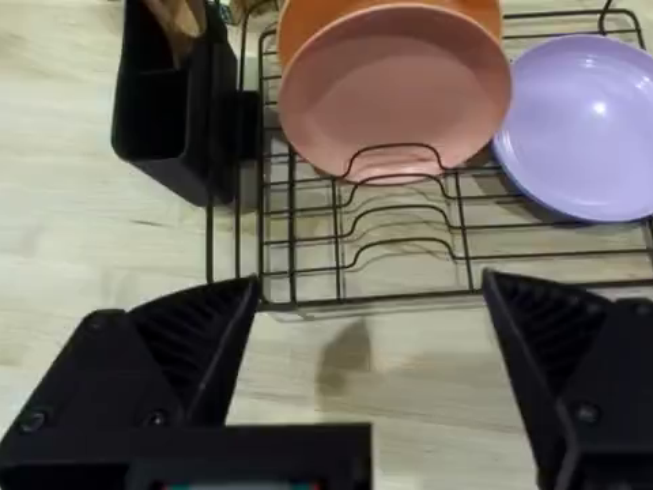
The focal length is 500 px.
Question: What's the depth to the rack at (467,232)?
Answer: 43.2 centimeters from the camera.

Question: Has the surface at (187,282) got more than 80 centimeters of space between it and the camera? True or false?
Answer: False.

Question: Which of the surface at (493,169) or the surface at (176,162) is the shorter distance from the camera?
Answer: Should be the surface at (176,162).

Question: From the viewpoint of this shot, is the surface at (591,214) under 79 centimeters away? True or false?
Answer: True.

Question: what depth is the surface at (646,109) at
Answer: 41.4 centimeters, roughly.

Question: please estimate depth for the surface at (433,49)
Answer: Depth: 34.8 centimeters.

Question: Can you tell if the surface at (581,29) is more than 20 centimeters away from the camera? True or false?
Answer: True.

